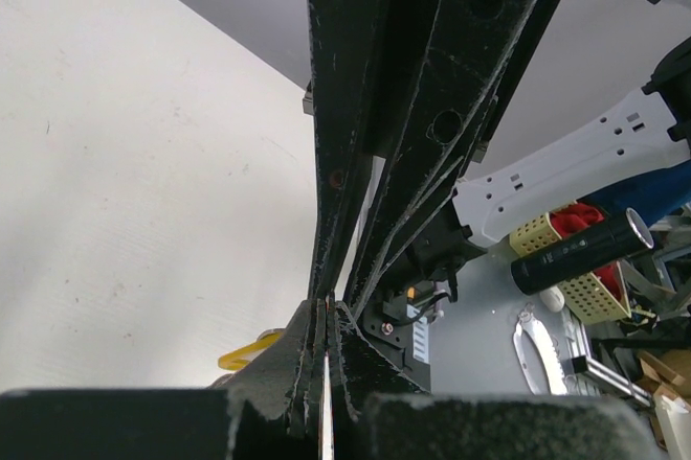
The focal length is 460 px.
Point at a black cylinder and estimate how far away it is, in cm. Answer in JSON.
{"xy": [617, 237], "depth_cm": 69.5}
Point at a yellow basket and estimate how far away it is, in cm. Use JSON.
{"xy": [592, 302], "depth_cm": 88.5}
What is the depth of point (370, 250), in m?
0.151
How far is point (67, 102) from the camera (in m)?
0.418
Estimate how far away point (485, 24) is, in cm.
11.6
